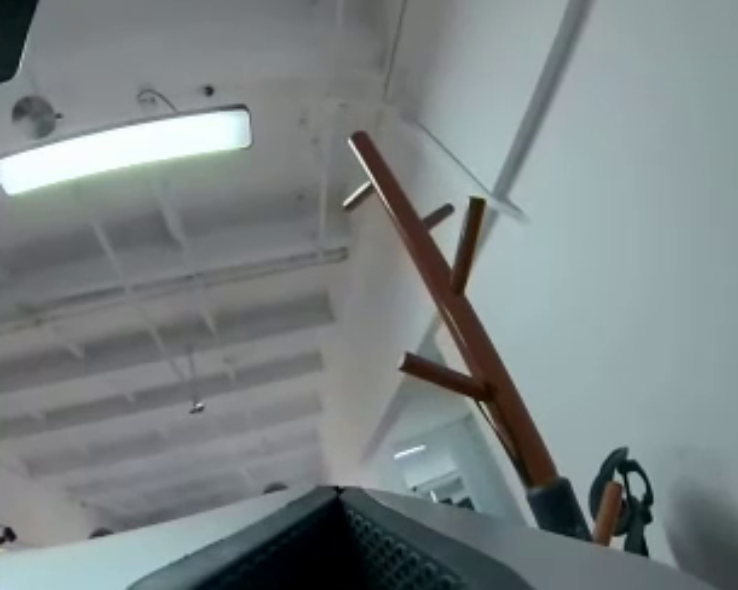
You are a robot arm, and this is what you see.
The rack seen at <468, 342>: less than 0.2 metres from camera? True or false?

false

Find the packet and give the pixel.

not visible

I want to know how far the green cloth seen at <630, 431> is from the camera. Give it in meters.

not visible

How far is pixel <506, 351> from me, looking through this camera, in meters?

1.46 metres

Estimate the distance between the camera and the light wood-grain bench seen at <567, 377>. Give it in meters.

light wood-grain bench not visible

